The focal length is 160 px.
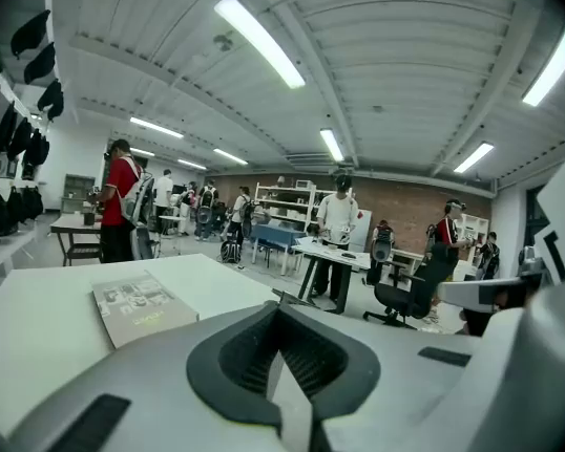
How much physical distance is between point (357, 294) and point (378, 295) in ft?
3.525

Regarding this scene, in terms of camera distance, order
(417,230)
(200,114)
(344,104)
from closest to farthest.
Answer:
(344,104)
(200,114)
(417,230)

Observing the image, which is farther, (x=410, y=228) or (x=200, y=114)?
(x=410, y=228)

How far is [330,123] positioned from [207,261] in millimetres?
3147

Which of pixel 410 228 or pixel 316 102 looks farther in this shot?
pixel 410 228

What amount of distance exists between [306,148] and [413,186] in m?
3.007

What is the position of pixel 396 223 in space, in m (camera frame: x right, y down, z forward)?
(2.926, -0.061, 3.616)

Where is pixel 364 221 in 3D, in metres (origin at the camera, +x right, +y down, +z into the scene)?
(1.937, -0.102, 3.517)

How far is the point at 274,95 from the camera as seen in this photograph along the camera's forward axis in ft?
6.968

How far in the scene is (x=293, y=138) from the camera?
11.760ft

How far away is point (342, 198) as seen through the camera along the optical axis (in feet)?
5.891

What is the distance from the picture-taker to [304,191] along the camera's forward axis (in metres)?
4.521

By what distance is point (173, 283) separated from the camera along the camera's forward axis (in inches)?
16.58

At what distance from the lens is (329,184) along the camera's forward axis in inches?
176.56

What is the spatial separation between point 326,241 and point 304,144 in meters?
2.960

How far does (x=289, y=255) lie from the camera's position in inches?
110.40

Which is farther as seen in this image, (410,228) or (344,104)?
(410,228)

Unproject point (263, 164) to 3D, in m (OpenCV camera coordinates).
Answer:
(-0.675, -2.188, 5.359)

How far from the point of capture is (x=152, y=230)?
11.970ft

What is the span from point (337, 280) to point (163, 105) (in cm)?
445.5

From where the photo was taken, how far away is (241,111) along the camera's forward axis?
2.653 metres

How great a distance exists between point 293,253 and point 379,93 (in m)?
2.785

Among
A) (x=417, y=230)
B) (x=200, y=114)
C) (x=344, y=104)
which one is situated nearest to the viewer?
(x=344, y=104)
